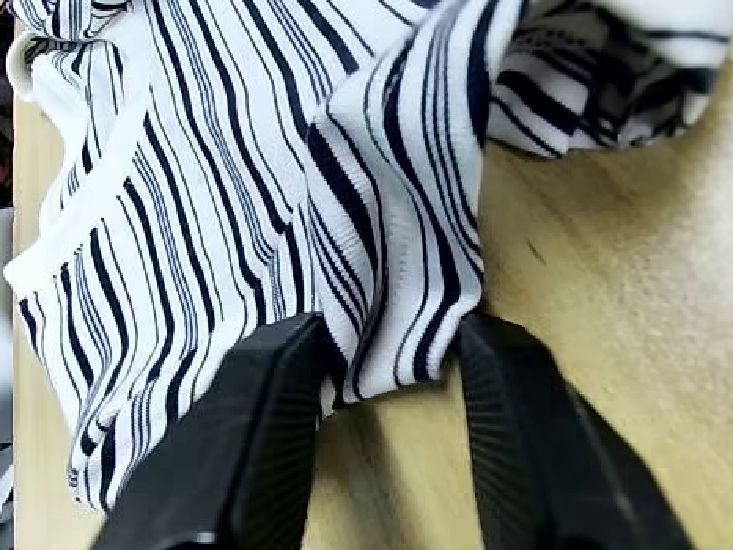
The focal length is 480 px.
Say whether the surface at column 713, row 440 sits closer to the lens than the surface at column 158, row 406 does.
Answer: yes
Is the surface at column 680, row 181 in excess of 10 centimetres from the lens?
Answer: no
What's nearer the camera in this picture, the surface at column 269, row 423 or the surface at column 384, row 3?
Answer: surface at column 269, row 423
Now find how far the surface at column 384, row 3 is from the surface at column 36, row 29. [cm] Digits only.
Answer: 20.9
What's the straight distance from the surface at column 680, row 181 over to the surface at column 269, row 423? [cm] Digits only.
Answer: 7.3
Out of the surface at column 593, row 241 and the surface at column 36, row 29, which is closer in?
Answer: surface at column 593, row 241
